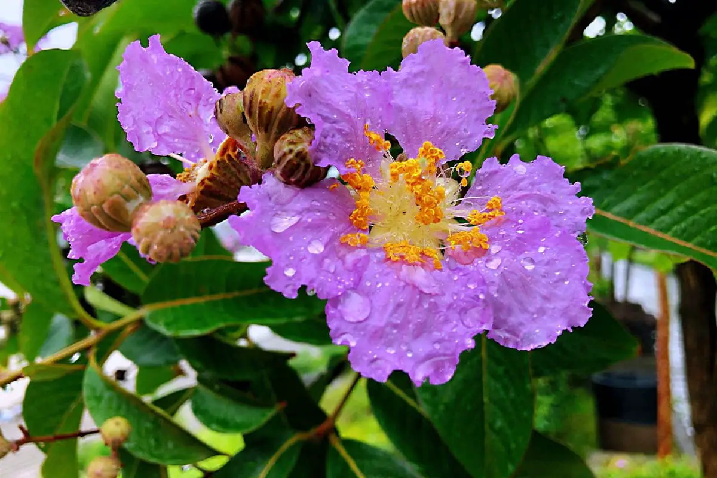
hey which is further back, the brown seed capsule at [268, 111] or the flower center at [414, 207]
flower center
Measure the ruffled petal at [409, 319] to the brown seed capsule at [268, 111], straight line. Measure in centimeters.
3.9
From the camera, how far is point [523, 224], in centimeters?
14.0
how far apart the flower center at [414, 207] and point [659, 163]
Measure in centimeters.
5.9
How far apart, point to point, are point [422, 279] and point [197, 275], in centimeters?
7.5
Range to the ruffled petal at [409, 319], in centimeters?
13.2
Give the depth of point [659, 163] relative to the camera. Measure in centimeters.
17.5
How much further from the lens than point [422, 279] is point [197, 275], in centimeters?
5.8
